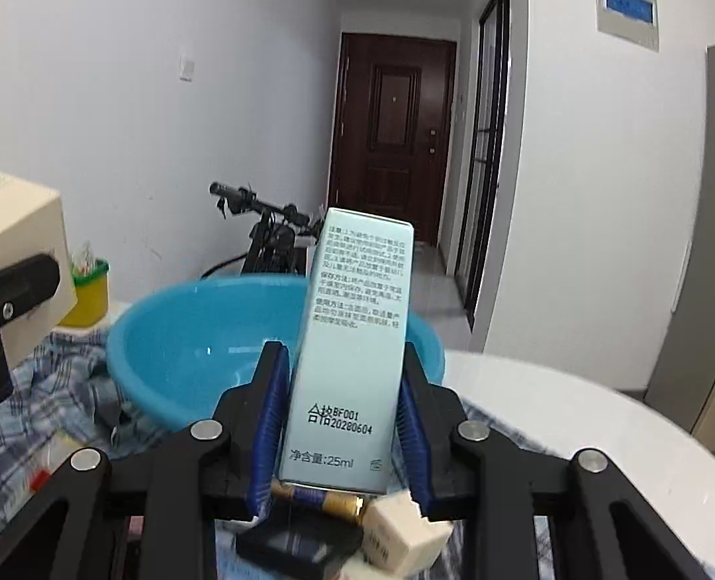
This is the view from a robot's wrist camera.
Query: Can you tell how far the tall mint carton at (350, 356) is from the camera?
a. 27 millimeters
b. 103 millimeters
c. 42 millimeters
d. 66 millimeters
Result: b
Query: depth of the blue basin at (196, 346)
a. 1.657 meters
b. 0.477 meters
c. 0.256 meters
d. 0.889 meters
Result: b
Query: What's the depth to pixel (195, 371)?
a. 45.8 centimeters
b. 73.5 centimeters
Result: a
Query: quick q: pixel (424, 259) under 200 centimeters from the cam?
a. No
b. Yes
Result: a
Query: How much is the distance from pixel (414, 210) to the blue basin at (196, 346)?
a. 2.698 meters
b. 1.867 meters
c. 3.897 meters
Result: c
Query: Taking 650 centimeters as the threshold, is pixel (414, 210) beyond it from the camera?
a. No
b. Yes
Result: a
